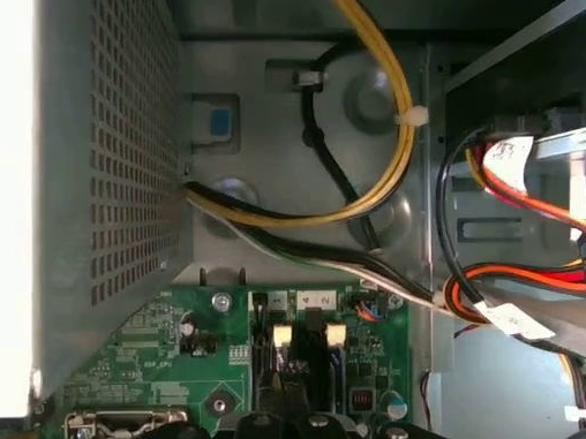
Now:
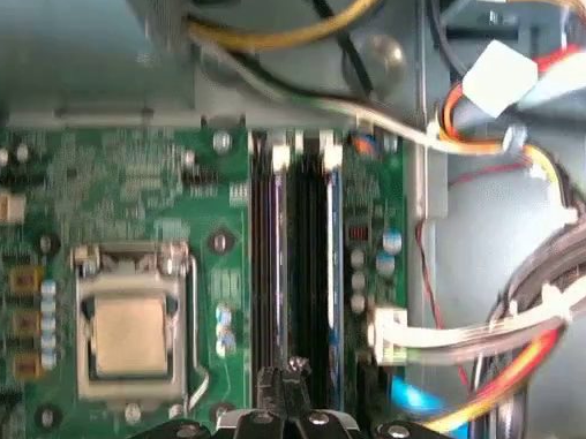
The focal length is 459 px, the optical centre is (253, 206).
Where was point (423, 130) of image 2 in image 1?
[429, 299]
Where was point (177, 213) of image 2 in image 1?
[175, 375]
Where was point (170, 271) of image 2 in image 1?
hidden
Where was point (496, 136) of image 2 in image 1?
hidden
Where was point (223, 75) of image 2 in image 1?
[223, 230]
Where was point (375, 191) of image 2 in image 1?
[379, 351]
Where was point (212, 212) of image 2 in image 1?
[211, 373]
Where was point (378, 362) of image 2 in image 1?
out of view
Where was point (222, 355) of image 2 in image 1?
out of view
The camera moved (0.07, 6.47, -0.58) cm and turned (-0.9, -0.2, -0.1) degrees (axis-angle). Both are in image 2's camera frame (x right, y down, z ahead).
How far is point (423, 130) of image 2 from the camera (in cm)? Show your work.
Same point in image 1: (429, 299)
Lens distortion: small
Corrected for the turn = (429, 299) rotated by (0.9, 0.2, 0.1) degrees = (430, 292)
Shift in y = 292 - 130 = 162 px
Pixels from centre = 292 - 206 = 86 px
Depth = (focal length * move down - pixels from centre * move ahead) / shift = (459 * 6.47 - 86 * (-0.58)) / 162 = (2969.73 - (-49.88)) / 162 = 3019.61 / 162 = 18.6 cm
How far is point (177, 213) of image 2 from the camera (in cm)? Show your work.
Same point in image 1: (175, 375)
Lens distortion: small
Corrected for the turn = (175, 375) rotated by (0.9, 0.2, 0.1) degrees = (177, 367)
Shift in y = 367 - 213 = 154 px
Pixels from centre = 367 - 206 = 161 px
Depth = (focal length * move down - pixels from centre * move ahead) / shift = (459 * 6.47 - 161 * (-0.58)) / 154 = (2969.73 - (-93.38)) / 154 = 3063.11 / 154 = 19.9 cm
